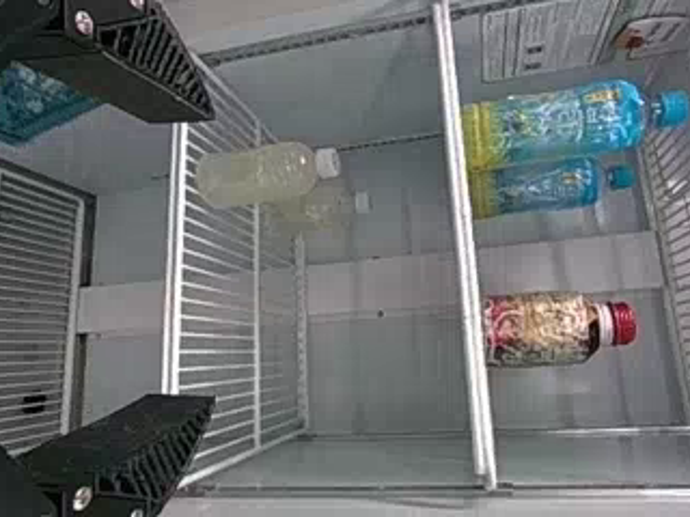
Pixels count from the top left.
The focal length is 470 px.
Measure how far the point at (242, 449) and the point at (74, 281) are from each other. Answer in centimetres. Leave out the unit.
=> 52.5
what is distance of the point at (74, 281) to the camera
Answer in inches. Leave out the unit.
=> 36.1
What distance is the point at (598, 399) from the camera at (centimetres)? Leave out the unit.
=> 64.7
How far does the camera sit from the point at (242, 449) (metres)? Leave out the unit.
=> 0.608
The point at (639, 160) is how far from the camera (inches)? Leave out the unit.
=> 27.0
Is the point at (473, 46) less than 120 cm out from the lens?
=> yes
